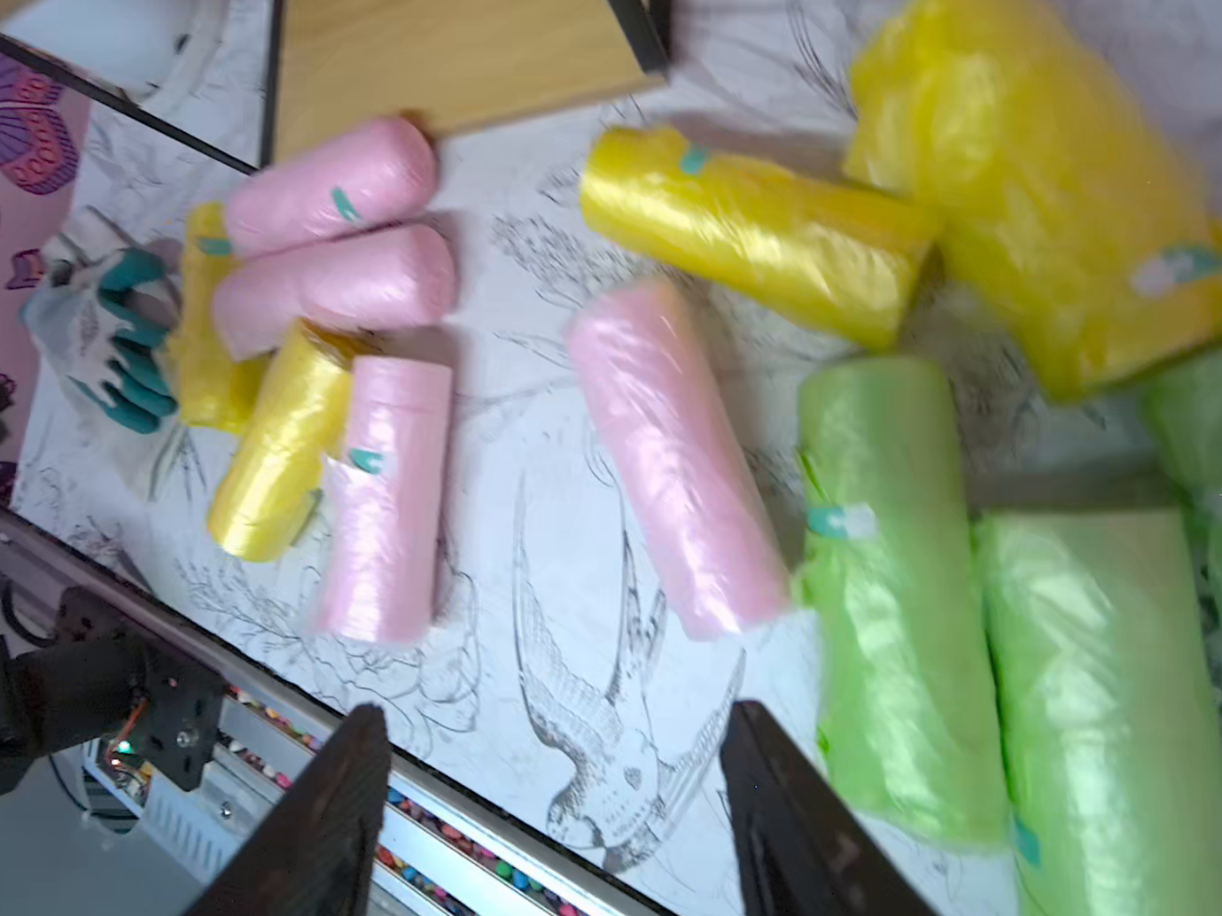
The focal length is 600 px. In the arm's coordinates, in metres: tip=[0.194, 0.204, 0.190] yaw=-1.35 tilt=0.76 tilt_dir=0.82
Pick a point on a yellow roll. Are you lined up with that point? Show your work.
Yellow roll: at (808, 244)
Where the gripper would land if it went straight down: (739, 602)
Error right in the picture ≈ 0.031 m
Error up in the picture ≈ 0.119 m
Picture right, in the arm's axes = (cos(yaw), sin(yaw)) = (cos(-1.35), sin(-1.35)) = (0.219, -0.976)
Picture up, in the arm's axes = (-sin(yaw), cos(yaw)) = (0.976, 0.219)
Move = error right * picture right + error up * picture up = 0.031 * (0.219, -0.976) + 0.119 * (0.976, 0.219) = (0.123, -0.004) m
Target = tip + move = (0.194, 0.204) + (0.123, -0.004) = (0.317, 0.200) m
Distance to move = sqrt(0.123^2 + (-0.004)^2) = 0.123 m
Lined up (within 0.02 m)? 0.123 >= 0.02, so no
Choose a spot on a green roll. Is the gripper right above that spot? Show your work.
Green roll: at (908, 728)
Where the gripper would land if it went straight down: (739, 602)
Error right in the picture ≈ 0.051 m
Error up in the picture ≈ -0.032 m
Picture right, in the arm's axes = (cos(yaw), sin(yaw)) = (cos(-1.35), sin(-1.35)) = (0.219, -0.976)
Picture up, in the arm's axes = (-sin(yaw), cos(yaw)) = (0.976, 0.219)
Move = error right * picture right + error up * picture up = 0.051 * (0.219, -0.976) + (-0.032) * (0.976, 0.219) = (-0.020, -0.057) m
Target = tip + move = (0.194, 0.204) + (-0.020, -0.057) = (0.174, 0.147) m
Distance to move = sqrt((-0.020)^2 + (-0.057)^2) = 0.060 m
Lined up (within 0.02 m)? 0.060 >= 0.02, so no
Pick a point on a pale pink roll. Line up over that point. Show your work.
Pale pink roll: at (649, 384)
Where the gripper would land if it went straight down: (739, 602)
Error right in the picture ≈ -0.032 m
Error up in the picture ≈ 0.077 m
Picture right, in the arm's axes = (cos(yaw), sin(yaw)) = (cos(-1.35), sin(-1.35)) = (0.219, -0.976)
Picture up, in the arm's axes = (-sin(yaw), cos(yaw)) = (0.976, 0.219)
Move = error right * picture right + error up * picture up = -0.032 * (0.219, -0.976) + 0.077 * (0.976, 0.219) = (0.068, 0.048) m
Target = tip + move = (0.194, 0.204) + (0.068, 0.048) = (0.262, 0.252) m
Distance to move = sqrt(0.068^2 + 0.048^2) = 0.083 m
Lined up already (within 0.02 m)? 0.083 >= 0.02, so no
